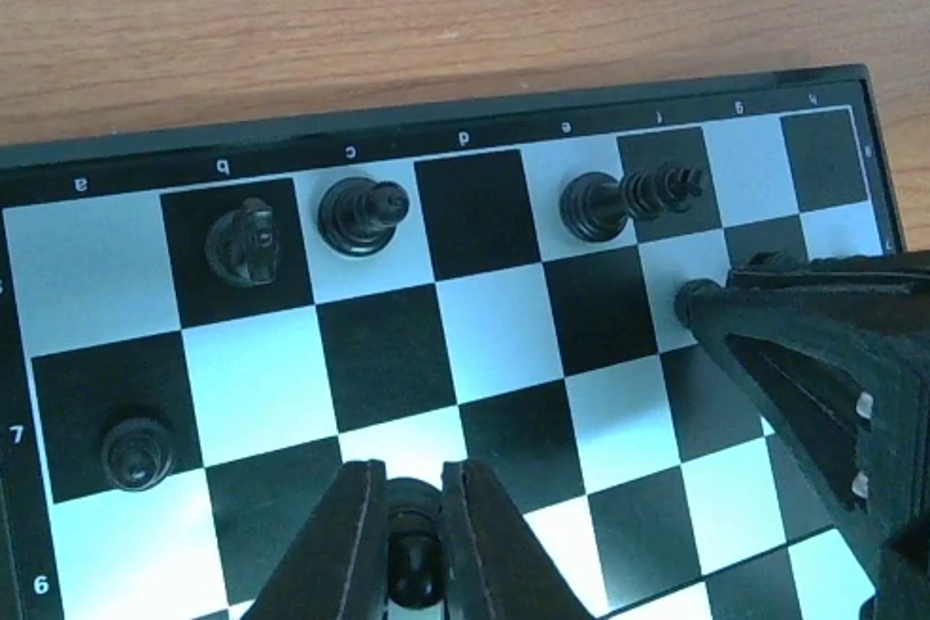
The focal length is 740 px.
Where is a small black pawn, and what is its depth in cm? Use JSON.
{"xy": [138, 452], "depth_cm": 15.7}
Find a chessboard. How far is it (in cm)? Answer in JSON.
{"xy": [163, 276], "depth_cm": 16.9}
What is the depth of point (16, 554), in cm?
15.3
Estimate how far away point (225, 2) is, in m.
0.198
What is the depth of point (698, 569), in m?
0.206
